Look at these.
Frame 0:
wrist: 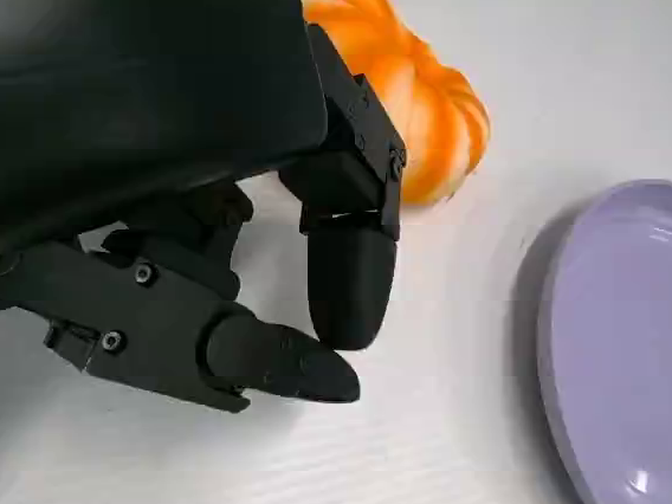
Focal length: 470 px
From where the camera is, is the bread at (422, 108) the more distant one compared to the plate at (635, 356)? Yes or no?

No

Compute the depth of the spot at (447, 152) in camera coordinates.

Roughly 177 millimeters from the viewpoint.

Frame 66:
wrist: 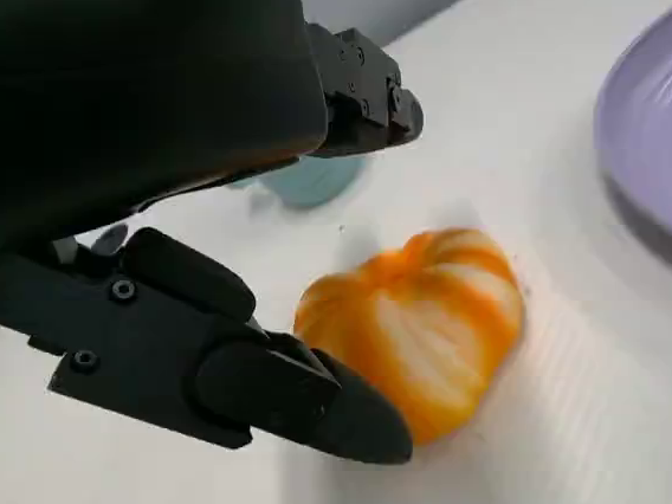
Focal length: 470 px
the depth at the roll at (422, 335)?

The depth is 168 millimeters.

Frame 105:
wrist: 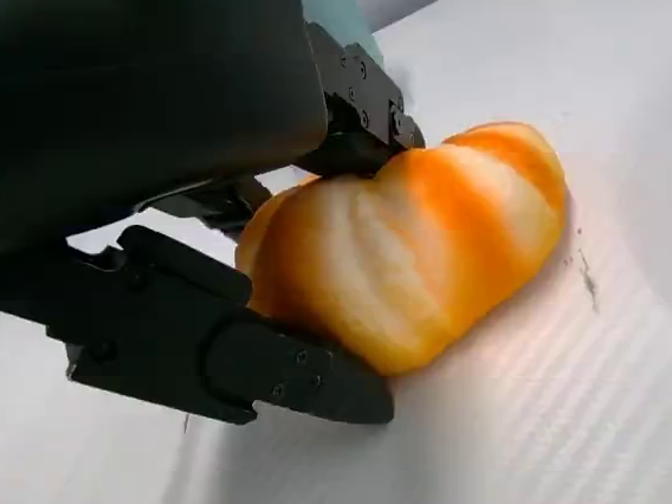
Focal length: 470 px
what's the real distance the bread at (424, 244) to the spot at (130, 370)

~71 millimeters

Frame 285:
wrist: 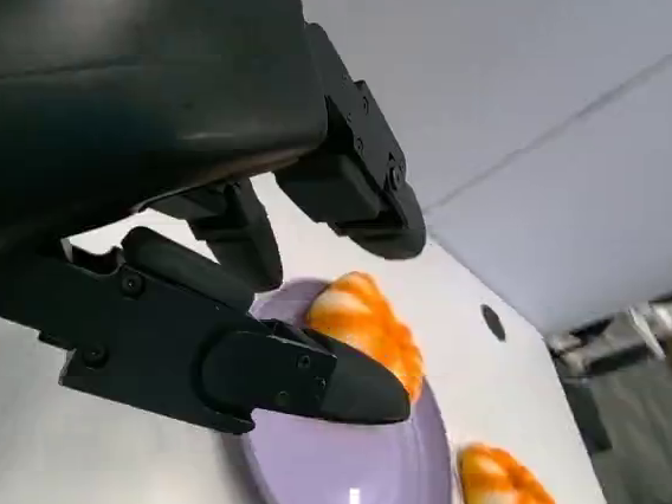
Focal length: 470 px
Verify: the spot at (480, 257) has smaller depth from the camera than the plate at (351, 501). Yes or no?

No

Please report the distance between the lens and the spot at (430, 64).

The camera is 495 millimeters from the spot at (430, 64).

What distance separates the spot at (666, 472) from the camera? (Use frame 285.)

Maybe 2140 millimeters.

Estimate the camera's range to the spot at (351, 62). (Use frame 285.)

The camera is 497 millimeters from the spot at (351, 62).

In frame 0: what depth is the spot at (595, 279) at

The spot at (595, 279) sits about 235 millimeters away.

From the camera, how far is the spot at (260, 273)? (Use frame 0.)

179 millimeters from the camera.

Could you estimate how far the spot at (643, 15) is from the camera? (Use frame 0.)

315 millimeters, roughly.

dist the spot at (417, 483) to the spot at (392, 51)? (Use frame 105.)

~285 millimeters

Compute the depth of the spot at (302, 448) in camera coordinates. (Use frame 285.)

Somewhere near 280 millimeters.

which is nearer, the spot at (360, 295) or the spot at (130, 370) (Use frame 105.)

The spot at (130, 370) is in front.

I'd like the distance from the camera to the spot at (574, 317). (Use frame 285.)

That's 770 millimeters.

